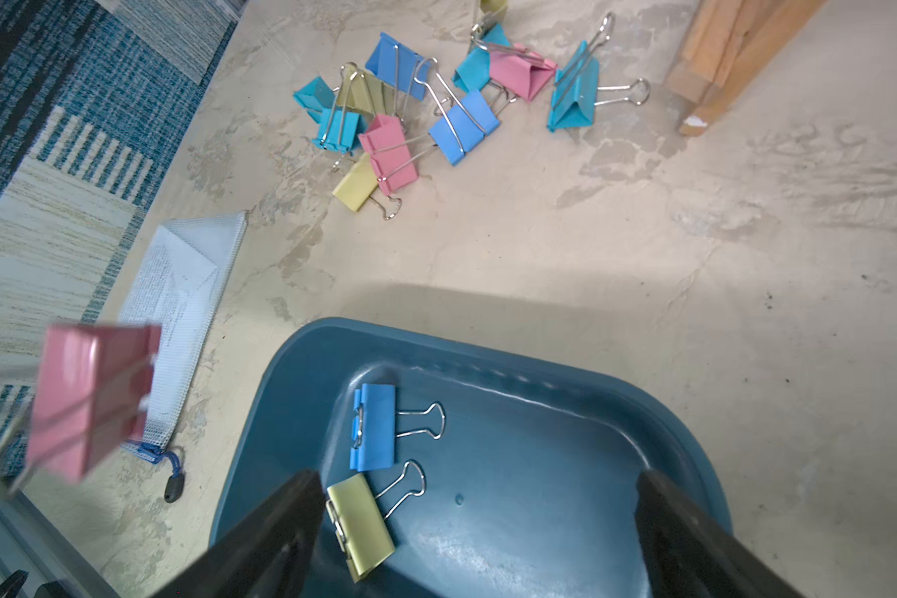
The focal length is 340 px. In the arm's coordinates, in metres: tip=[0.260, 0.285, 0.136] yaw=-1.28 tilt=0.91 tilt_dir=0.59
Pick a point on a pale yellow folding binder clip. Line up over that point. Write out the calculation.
Pale yellow folding binder clip: at (363, 536)
Spot straight below the gripper: (550, 472)
Offset right in the image ~ -0.113 m
Offset up in the image ~ -0.036 m
Image right, in the arm's axes = (cos(yaw), sin(yaw)) = (cos(-1.28), sin(-1.28)) = (0.287, -0.958)
Image up, in the arm's axes = (-sin(yaw), cos(yaw)) = (0.958, 0.287)
Move = offset right * image right + offset up * image up = -0.113 * (0.287, -0.958) + (-0.036) * (0.958, 0.287) = (-0.067, 0.098) m
Target = tip + move = (0.260, 0.285) + (-0.067, 0.098) = (0.193, 0.383) m
Length of the move = sqrt((-0.067)**2 + 0.098**2) = 0.119 m
Lined up before the move (within 0.02 m)? 0.119 >= 0.02, so no
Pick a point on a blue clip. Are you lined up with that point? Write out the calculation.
Blue clip: at (394, 59)
Spot straight below the gripper: (550, 472)
Offset right in the image ~ -0.106 m
Offset up in the image ~ 0.306 m
Image right, in the arm's axes = (cos(yaw), sin(yaw)) = (cos(-1.28), sin(-1.28)) = (0.287, -0.958)
Image up, in the arm's axes = (-sin(yaw), cos(yaw)) = (0.958, 0.287)
Move = offset right * image right + offset up * image up = -0.106 * (0.287, -0.958) + 0.306 * (0.958, 0.287) = (0.263, 0.189) m
Target = tip + move = (0.260, 0.285) + (0.263, 0.189) = (0.523, 0.474) m
Length of the move = sqrt(0.263**2 + 0.189**2) = 0.324 m
Lined up (within 0.02 m)? 0.324 >= 0.02, so no
